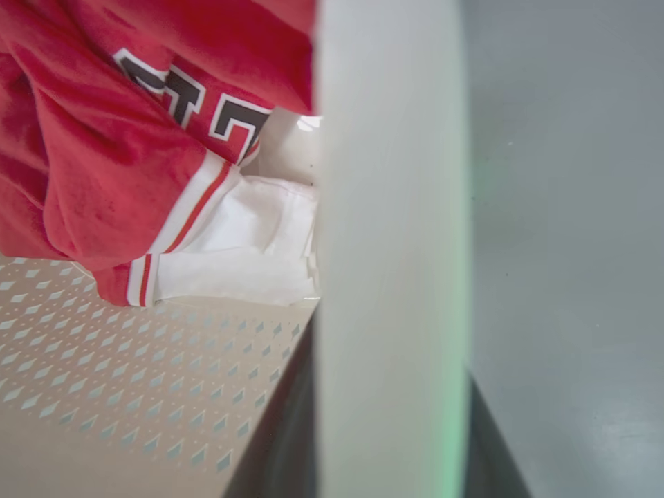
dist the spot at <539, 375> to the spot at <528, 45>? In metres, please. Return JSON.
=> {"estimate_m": 0.206}
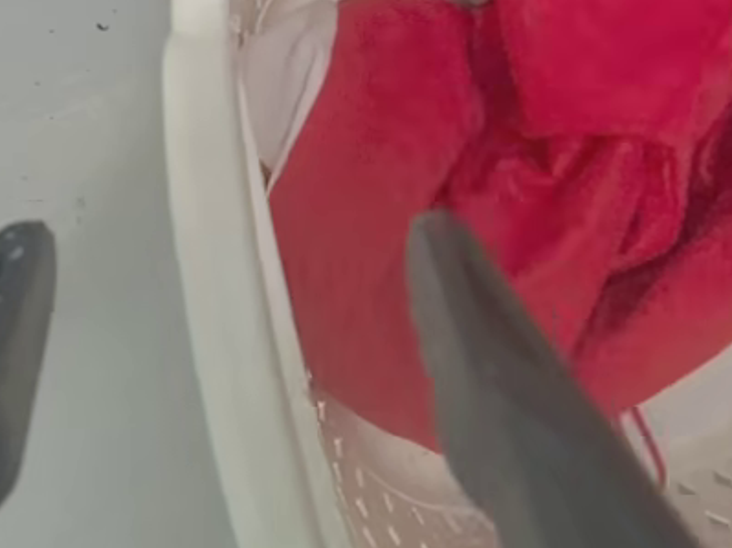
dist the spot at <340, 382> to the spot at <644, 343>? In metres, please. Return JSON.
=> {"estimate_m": 0.084}
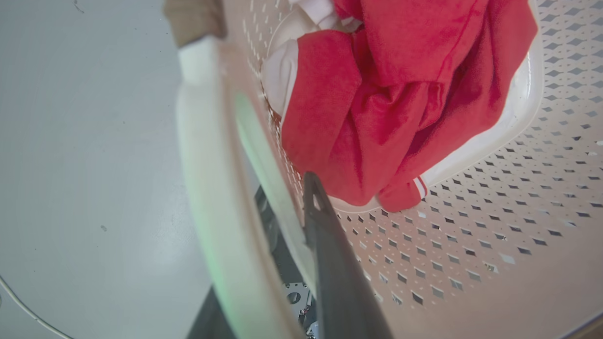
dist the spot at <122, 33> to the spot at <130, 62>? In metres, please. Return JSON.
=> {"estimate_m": 0.047}
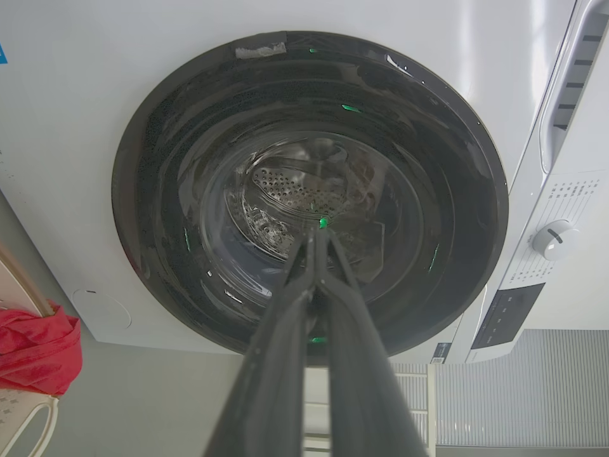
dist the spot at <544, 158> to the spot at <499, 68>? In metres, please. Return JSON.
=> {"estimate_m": 0.136}
